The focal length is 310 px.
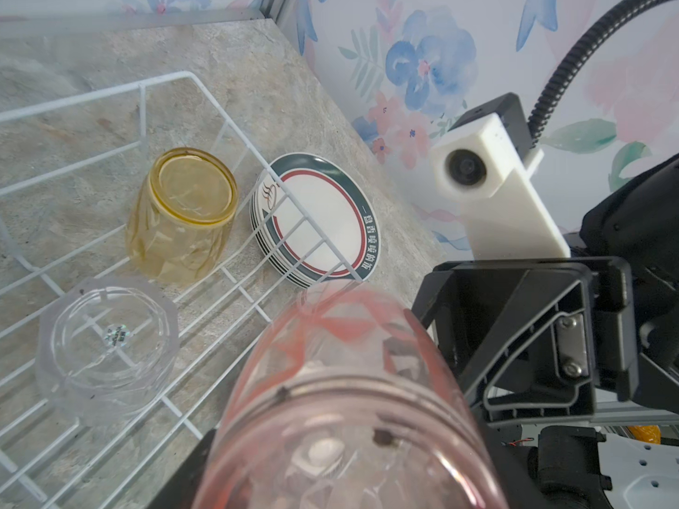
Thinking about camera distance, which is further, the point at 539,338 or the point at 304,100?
the point at 304,100

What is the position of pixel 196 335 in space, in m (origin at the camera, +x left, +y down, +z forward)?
(0.140, 0.075, 0.302)

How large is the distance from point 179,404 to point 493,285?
0.270 metres

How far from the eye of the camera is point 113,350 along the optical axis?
171 millimetres

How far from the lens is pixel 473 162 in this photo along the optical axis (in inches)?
6.07

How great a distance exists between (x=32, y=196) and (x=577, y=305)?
1.316ft

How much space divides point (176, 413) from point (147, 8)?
49.3 cm

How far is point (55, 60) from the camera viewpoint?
1.077 feet

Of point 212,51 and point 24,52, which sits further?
point 212,51

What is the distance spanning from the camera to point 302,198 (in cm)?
40.8

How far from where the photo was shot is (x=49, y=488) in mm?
210

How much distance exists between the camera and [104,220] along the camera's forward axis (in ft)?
0.973

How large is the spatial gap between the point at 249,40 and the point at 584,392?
1.939 ft

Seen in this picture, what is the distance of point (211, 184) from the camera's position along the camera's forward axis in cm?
24.5

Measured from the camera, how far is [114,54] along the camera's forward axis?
14.56 inches

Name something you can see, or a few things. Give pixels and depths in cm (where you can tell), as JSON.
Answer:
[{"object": "clear tumbler", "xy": [106, 347]}, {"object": "upside-down yellow tumbler", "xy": [183, 216], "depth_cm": 22.4}]

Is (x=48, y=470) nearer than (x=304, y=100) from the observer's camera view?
Yes

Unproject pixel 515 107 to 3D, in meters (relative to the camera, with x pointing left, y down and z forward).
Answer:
(-0.083, -0.065, 0.150)
